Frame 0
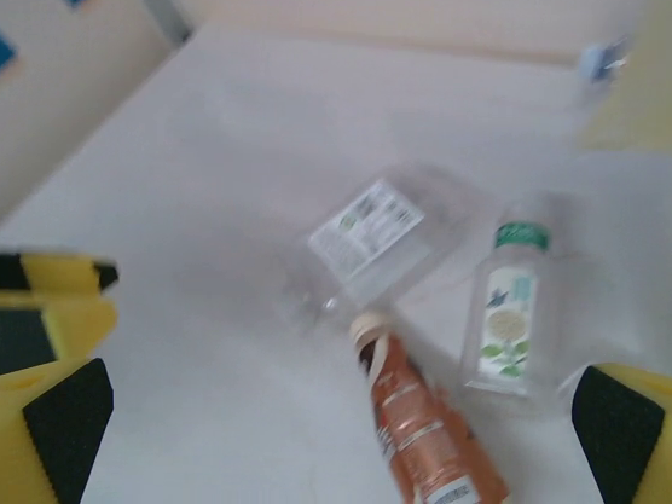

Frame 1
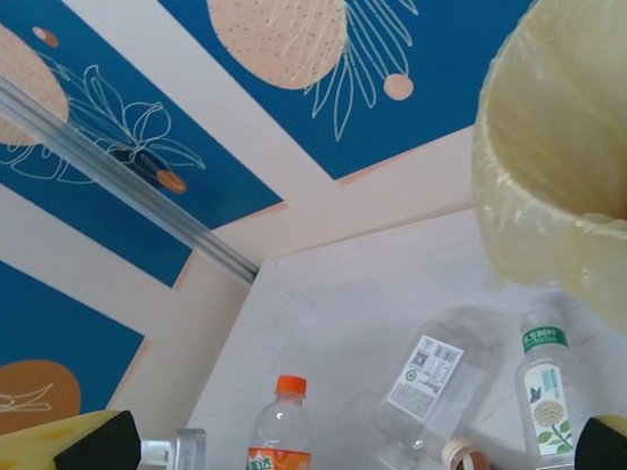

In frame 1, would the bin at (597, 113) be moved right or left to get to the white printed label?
left
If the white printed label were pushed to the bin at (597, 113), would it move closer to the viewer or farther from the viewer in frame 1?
closer
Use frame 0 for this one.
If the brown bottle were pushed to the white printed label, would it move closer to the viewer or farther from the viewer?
farther
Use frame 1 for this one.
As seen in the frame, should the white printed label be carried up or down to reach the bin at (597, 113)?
up
